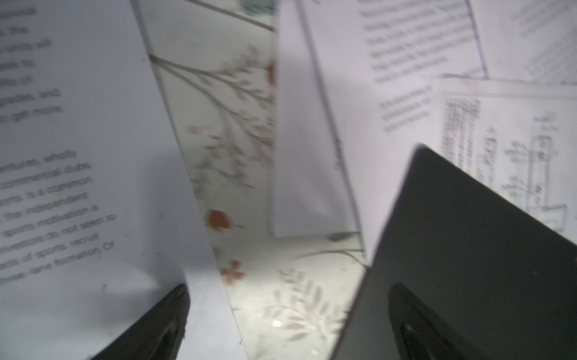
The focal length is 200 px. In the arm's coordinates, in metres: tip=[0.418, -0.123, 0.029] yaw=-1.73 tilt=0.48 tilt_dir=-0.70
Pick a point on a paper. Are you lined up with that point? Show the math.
Paper: at (103, 234)
Where the gripper would land: (279, 279)
Gap right in the picture: about -0.078 m
Gap up in the picture: about 0.030 m
Picture right, in the arm's axes = (cos(yaw), sin(yaw)) = (cos(-1.73), sin(-1.73)) = (-0.159, -0.987)
Picture up, in the arm's axes = (-sin(yaw), cos(yaw)) = (0.987, -0.159)
Move = gap right * picture right + gap up * picture up = -0.078 * (-0.159, -0.987) + 0.030 * (0.987, -0.159) = (0.042, 0.072) m
New position = tip + move = (0.418, -0.123) + (0.042, 0.072) = (0.460, -0.051) m
Length of the move = sqrt(0.042^2 + 0.072^2) = 0.083 m
Lined up (within 0.02 m)? 0.083 >= 0.02, so no
